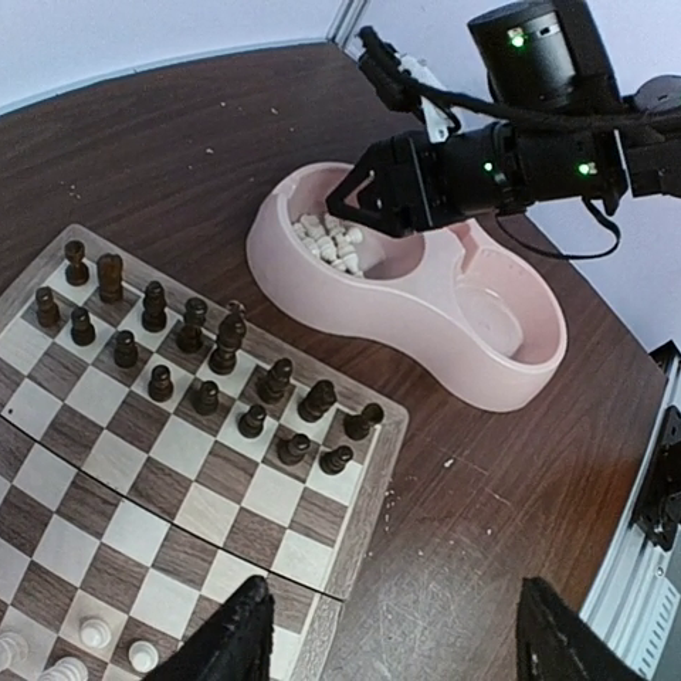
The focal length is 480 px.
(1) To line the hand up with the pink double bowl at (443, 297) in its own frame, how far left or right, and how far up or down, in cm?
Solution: right 3.6 cm, down 2.6 cm
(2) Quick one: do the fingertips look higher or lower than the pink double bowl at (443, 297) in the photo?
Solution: lower
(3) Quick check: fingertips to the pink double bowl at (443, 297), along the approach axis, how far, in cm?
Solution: 29.9 cm
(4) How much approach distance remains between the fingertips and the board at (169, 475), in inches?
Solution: 5.2 in
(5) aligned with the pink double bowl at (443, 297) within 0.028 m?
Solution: no
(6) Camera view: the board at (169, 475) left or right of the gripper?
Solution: left
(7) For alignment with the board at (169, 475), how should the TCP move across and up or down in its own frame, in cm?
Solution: left 13.0 cm, down 7.8 cm
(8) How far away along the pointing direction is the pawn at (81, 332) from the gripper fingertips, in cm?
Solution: 16.6 cm
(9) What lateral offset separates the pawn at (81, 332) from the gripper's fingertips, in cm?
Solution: left 19.0 cm
